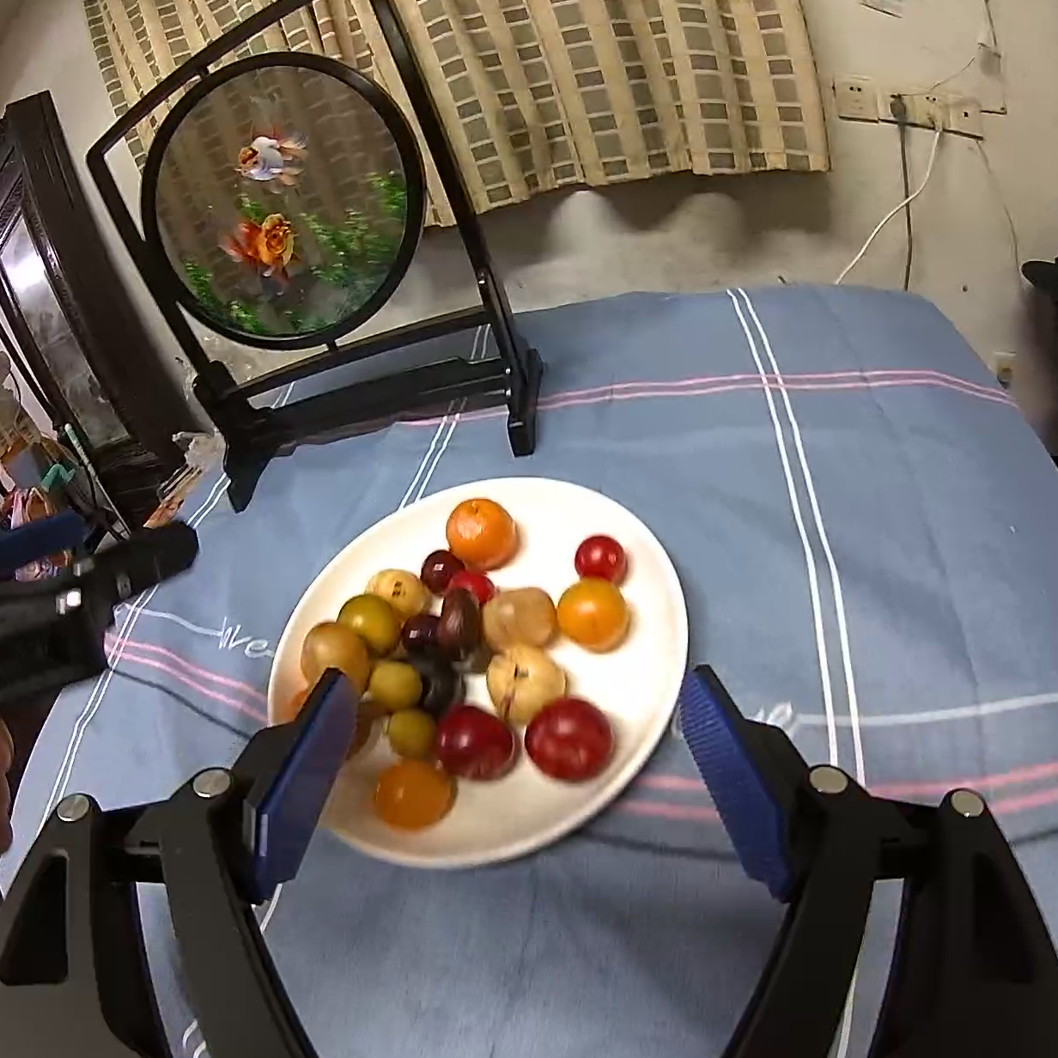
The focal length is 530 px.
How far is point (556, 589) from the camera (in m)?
0.320
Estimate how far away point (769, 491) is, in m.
0.319
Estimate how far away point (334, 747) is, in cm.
10.0
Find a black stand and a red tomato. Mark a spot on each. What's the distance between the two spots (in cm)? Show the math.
Black stand: pixel (253, 432), depth: about 55.4 cm
Red tomato: pixel (602, 556), depth: about 29.6 cm
Difference across the image: about 38.2 cm
Depth difference = 55.4 - 29.6 = 25.8 cm
Straight-line distance = sqrt(difference across the image^2 + depth difference^2) = sqrt(38.2^2 + 25.8^2) = 46.1 cm
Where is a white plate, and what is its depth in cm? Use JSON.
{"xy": [501, 819], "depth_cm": 23.0}
